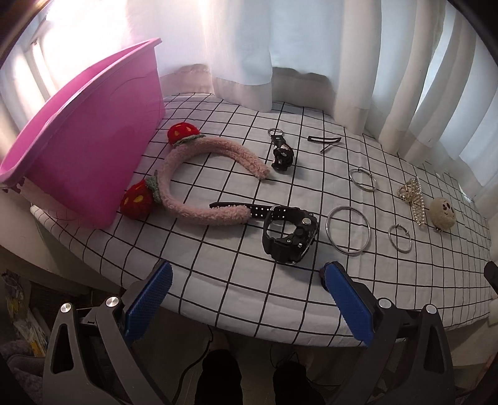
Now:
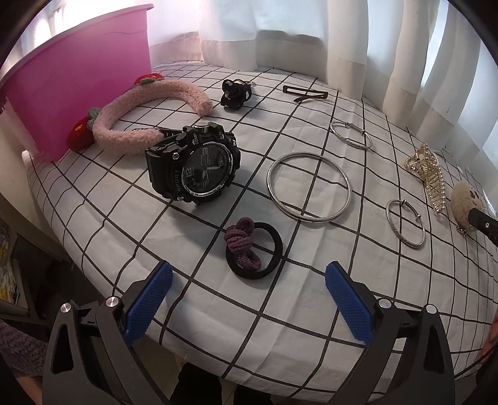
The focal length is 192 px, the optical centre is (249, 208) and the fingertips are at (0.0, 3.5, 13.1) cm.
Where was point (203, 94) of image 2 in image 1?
[257, 159]
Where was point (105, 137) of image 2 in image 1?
[193, 215]
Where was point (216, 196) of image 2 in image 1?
[306, 252]
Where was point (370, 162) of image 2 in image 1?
[377, 200]
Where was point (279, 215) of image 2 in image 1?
[338, 254]
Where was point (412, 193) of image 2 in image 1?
[403, 215]
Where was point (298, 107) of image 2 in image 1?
[324, 158]
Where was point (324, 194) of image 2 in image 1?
[356, 234]
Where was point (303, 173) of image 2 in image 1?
[343, 222]
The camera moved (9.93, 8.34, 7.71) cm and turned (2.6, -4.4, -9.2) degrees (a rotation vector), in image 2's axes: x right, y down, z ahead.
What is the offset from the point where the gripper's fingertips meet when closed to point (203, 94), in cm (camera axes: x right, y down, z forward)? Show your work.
Same point in image 1: (257, 159)
Lens distortion: too large to triangulate
Depth ≈ 19.5 cm
Right of the camera ≈ -5.5 cm
Down from the camera ≈ -13.6 cm
From the fingertips = (right, down, depth) − fingertips = (-5.5, -13.6, 19.5) − (0.0, 3.5, 13.1) = (-5.5, -17.1, 6.4) cm
Would the fingertips close on that exact spot? no
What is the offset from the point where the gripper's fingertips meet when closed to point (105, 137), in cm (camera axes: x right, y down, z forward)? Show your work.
Same point in image 1: (193, 215)
Lens distortion: too large to triangulate
Depth ≈ 14.9 cm
Right of the camera ≈ -15.2 cm
Down from the camera ≈ -7.5 cm
From the fingertips = (right, down, depth) − fingertips = (-15.2, -7.5, 14.9) − (0.0, 3.5, 13.1) = (-15.2, -11.0, 1.8) cm
Would the fingertips close on that exact spot? no
